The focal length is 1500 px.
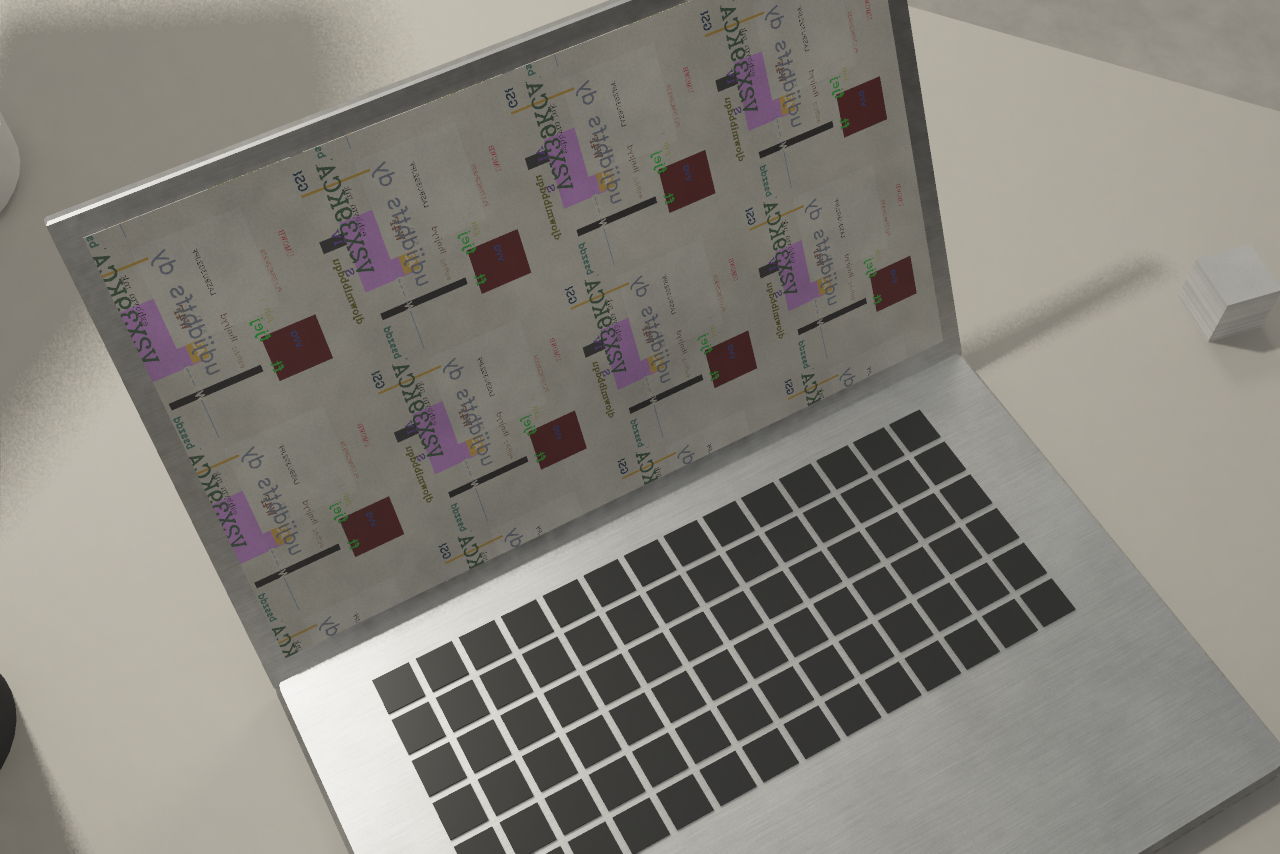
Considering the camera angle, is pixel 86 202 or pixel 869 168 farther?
pixel 869 168

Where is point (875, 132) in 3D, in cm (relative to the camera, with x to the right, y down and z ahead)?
(9.7, -12.1, 61.4)

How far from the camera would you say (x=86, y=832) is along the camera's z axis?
57.5cm

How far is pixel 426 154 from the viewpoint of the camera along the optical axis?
536 mm

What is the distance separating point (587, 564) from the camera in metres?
0.62

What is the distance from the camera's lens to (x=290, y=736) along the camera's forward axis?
595 millimetres

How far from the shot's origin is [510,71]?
538 mm

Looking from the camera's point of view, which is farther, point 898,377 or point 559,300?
point 898,377

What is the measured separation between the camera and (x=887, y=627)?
605mm

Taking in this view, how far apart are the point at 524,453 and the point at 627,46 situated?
0.539ft

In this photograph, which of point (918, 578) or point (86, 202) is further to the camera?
point (918, 578)

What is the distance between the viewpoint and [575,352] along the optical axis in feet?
1.95

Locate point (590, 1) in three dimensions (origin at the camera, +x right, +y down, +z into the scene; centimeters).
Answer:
(-2.7, -23.3, 82.0)

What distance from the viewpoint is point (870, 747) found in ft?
1.90

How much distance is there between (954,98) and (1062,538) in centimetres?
26.6

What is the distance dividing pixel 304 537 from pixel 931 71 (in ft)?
1.39

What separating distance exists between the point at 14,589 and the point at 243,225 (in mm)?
218
